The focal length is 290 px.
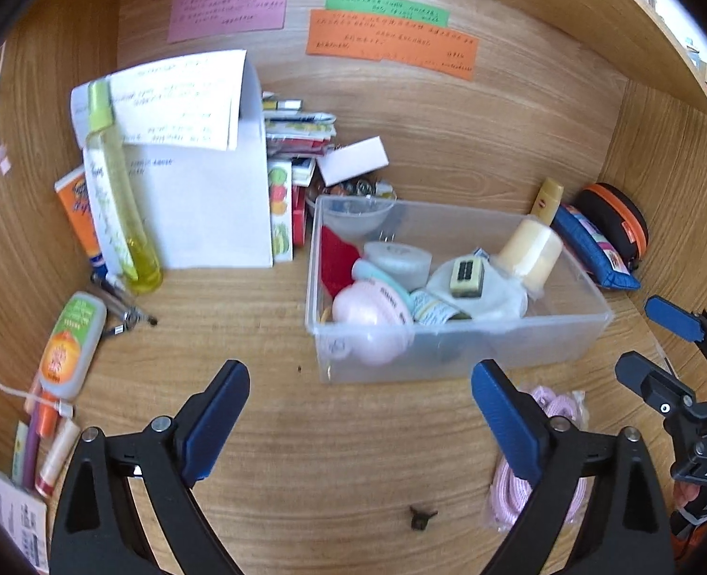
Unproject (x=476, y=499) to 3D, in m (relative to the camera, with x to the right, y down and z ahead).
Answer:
(0.083, 0.146, 0.147)

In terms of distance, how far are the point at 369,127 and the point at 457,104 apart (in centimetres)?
12.3

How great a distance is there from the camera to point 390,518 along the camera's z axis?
139mm

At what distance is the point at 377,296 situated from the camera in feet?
0.624

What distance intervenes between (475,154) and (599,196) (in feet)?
0.754

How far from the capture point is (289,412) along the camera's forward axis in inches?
7.51

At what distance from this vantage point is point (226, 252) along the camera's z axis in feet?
0.932

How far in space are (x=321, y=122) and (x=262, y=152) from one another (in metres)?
0.081

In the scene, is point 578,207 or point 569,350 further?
point 578,207

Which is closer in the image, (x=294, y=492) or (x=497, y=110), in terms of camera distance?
(x=294, y=492)

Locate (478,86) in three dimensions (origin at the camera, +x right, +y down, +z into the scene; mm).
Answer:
(163, -264, 291)

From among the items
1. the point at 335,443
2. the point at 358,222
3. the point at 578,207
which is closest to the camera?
the point at 335,443

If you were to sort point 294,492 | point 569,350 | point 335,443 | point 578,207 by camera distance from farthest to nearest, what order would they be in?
point 578,207
point 569,350
point 335,443
point 294,492

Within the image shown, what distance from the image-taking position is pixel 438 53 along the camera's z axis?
0.852ft

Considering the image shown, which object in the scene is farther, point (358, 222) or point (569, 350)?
point (358, 222)

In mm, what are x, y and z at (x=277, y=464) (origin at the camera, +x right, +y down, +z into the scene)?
(-50, 116, 161)

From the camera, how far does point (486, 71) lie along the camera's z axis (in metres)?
0.274

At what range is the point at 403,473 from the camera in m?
0.164

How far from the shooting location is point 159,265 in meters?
0.279

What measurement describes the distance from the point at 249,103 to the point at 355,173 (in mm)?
143

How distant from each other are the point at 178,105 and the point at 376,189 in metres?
0.235

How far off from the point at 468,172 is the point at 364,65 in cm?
21.1

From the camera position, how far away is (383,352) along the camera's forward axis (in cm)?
18.2
